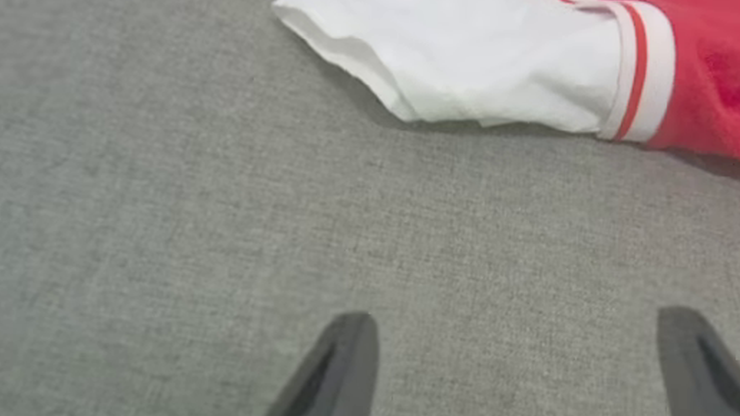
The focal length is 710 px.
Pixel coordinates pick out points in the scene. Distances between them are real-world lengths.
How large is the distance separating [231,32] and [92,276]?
0.104m

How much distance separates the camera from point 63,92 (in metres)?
0.237

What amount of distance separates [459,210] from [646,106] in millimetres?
76

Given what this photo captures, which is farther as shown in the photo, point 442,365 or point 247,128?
point 247,128

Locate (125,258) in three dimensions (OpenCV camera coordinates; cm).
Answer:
(-6.3, 1.3, 20.3)

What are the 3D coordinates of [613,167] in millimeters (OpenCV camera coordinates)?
(87, -15, 244)

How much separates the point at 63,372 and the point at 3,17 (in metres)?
0.130

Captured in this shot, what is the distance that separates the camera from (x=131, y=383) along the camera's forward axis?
18.3 centimetres

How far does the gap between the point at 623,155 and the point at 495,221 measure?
0.063 m

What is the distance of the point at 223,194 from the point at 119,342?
51 mm

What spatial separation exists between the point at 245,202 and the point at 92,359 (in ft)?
0.189

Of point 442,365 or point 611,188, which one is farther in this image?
point 611,188

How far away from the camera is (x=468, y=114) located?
22.9cm

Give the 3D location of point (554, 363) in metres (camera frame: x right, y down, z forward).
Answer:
(0.052, 0.045, 0.195)

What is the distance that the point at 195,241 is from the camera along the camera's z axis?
20.8 centimetres

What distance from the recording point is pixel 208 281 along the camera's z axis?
0.201 m

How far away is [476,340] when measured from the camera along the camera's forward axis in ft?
0.646

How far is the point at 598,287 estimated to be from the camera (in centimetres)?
21.2

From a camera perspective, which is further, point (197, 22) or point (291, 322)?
point (197, 22)

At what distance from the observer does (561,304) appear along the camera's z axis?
8.14 inches

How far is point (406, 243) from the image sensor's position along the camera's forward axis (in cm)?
21.5
